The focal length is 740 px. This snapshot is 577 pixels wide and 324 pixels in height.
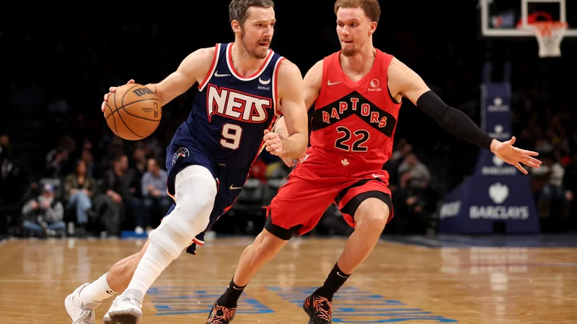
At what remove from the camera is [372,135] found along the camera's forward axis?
209 inches

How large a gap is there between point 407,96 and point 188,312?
230cm

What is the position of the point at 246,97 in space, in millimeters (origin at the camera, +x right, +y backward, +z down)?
(-272, -4793, -415)

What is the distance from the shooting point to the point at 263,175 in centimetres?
1636

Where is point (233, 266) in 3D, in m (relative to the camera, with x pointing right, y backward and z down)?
(-0.71, -9.58, 1.34)

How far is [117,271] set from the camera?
183 inches

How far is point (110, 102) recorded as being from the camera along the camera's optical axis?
4762 millimetres

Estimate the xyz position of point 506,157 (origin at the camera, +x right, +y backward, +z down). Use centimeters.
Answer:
(137, -467, -3)

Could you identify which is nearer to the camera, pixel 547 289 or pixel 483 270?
pixel 547 289

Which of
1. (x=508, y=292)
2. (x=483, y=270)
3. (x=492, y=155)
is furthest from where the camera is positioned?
(x=492, y=155)

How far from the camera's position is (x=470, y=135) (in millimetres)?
4883

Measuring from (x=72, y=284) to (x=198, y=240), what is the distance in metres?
3.15

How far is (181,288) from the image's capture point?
23.7ft

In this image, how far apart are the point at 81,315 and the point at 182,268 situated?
4525mm

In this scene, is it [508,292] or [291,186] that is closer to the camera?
[291,186]

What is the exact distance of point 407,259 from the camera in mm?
10352

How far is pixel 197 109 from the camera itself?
493cm

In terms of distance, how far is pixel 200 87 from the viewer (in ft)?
16.0

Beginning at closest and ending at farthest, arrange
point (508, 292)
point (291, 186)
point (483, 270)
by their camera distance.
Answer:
point (291, 186) → point (508, 292) → point (483, 270)

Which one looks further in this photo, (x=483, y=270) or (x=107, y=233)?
(x=107, y=233)

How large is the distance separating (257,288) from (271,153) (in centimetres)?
311

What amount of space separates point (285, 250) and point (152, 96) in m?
7.91

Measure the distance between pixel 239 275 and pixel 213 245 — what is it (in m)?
8.41
